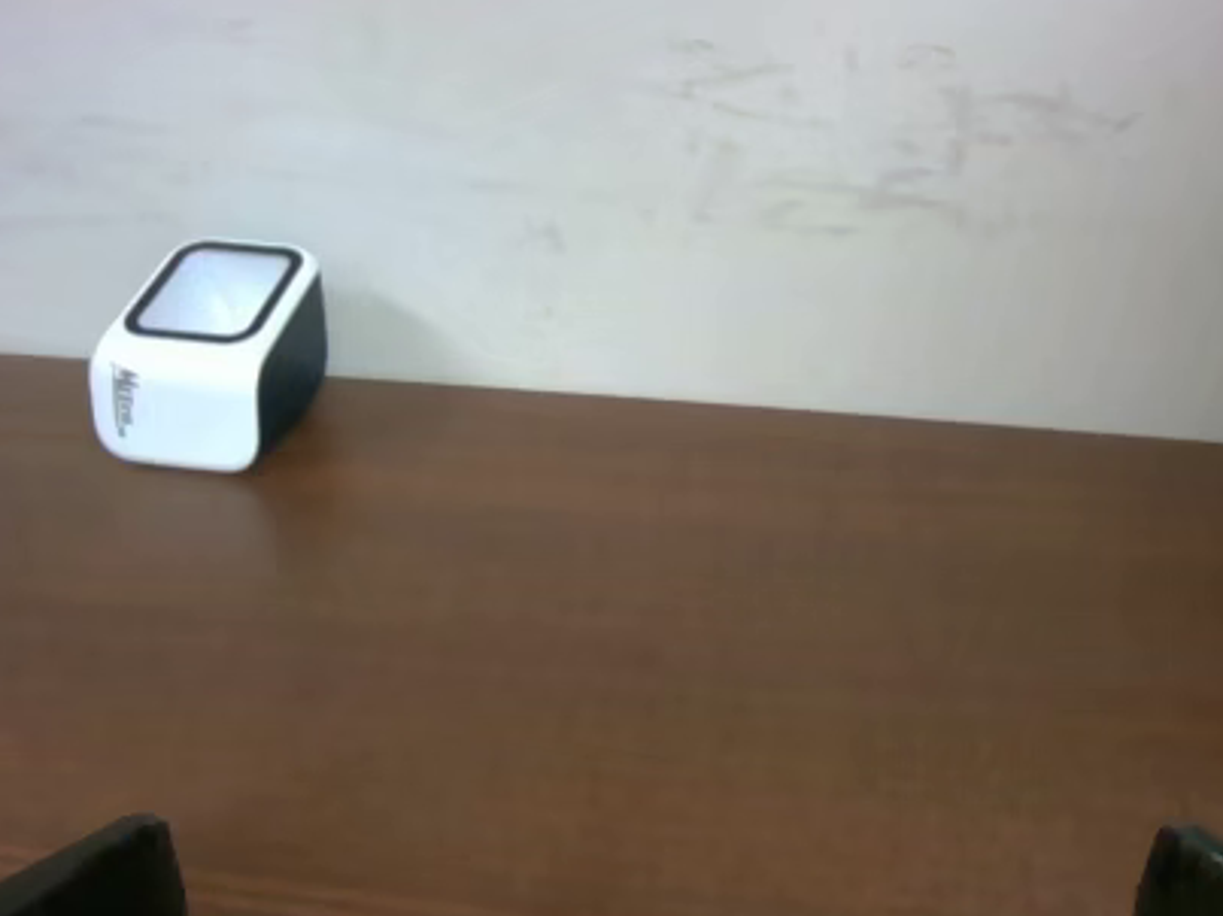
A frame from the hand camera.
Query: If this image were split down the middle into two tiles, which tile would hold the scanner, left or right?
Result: Left.
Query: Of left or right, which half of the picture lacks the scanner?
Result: Right.
